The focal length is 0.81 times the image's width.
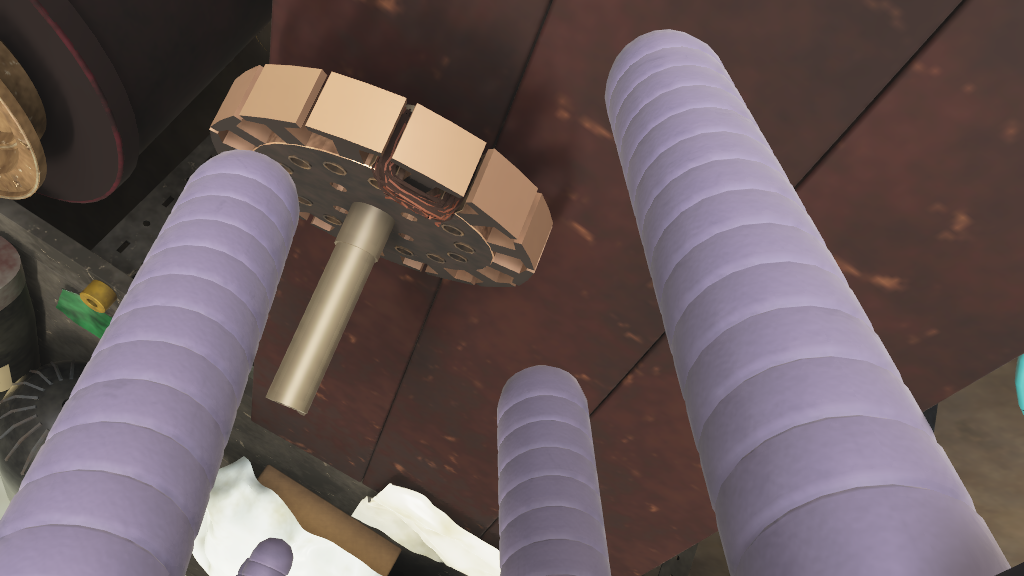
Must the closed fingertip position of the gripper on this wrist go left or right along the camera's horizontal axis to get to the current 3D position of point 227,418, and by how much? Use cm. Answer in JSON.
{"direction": "left", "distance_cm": 2.7}

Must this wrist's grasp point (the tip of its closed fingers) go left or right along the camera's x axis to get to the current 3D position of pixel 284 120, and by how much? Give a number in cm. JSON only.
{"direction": "left", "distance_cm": 7.2}

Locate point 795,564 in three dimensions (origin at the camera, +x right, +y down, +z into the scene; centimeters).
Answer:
(1.7, 1.7, 5.1)

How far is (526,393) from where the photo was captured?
0.148m

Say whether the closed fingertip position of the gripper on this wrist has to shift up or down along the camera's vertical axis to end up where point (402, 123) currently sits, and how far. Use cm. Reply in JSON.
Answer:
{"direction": "up", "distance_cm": 4.6}

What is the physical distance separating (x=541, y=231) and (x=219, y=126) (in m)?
0.128

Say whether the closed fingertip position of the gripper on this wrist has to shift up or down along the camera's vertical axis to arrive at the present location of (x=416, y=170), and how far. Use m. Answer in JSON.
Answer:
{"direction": "up", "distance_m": 0.028}

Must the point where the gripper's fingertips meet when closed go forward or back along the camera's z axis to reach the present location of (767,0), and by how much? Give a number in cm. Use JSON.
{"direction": "forward", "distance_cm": 12.0}

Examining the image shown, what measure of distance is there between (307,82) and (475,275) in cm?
12.5

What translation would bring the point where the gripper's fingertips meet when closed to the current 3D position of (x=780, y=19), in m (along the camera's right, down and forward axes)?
(0.089, -0.073, 0.123)

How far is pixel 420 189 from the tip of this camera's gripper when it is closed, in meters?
0.161

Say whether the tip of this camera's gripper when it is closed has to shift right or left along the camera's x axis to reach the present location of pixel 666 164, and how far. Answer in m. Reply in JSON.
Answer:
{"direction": "right", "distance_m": 0.021}

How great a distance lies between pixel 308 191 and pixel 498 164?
9.7cm

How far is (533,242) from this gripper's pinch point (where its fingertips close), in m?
0.184

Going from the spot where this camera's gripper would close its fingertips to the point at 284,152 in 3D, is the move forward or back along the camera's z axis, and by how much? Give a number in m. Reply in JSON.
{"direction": "forward", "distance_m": 0.174}

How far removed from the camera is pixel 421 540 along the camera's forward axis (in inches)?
32.12

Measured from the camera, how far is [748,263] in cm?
7.2

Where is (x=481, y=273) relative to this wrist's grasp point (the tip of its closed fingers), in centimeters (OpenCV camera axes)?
(-0.9, 0.5, 23.2)

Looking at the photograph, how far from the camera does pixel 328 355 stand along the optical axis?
0.327 metres

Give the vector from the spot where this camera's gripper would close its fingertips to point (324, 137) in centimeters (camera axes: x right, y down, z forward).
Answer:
(-6.2, -4.3, 15.8)
